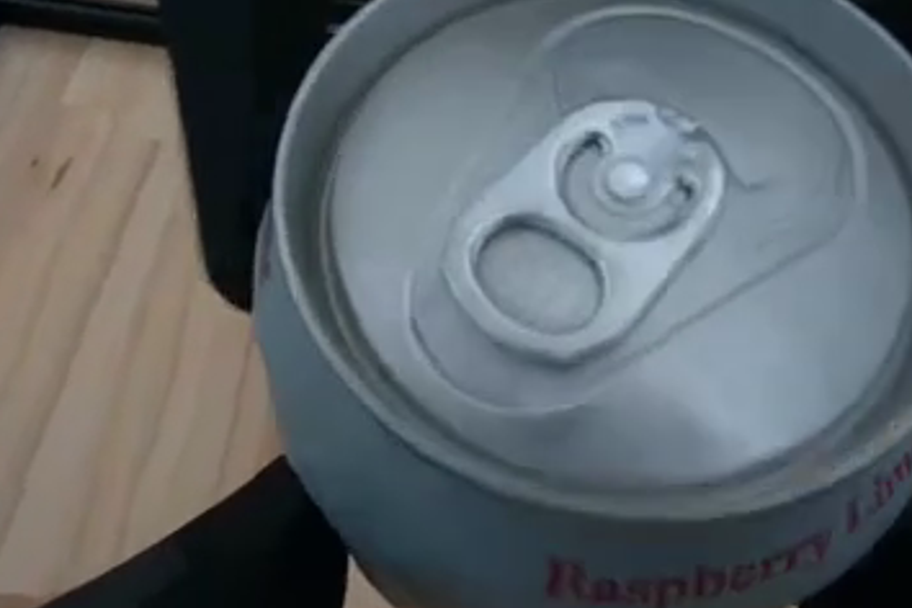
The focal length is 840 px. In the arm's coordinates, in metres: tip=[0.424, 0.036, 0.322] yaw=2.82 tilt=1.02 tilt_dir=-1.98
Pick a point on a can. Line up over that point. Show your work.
Can: at (624, 230)
Where the gripper would land: (584, 484)
Gap right in the picture ≈ -0.009 m (measured parallel to the ground, though from here the point appears right of the landing spot)
Gap up in the picture ≈ -0.013 m (measured parallel to the ground, though from here the point appears above the landing spot)
Picture right, in the arm's axes = (cos(yaw), sin(yaw)) = (cos(2.82), sin(2.82)) = (-0.949, 0.316)
Picture up, in the arm's axes = (-sin(yaw), cos(yaw)) = (-0.316, -0.949)
Move = gap right * picture right + gap up * picture up = -0.009 * (-0.949, 0.316) + (-0.013) * (-0.316, -0.949) = (0.013, 0.009) m
New position = tip + move = (0.424, 0.036) + (0.013, 0.009) = (0.437, 0.045) m
Distance to move = sqrt(0.013^2 + 0.009^2) = 0.016 m
Lined up already (within 0.02 m)? 0.016 < 0.02, so yes
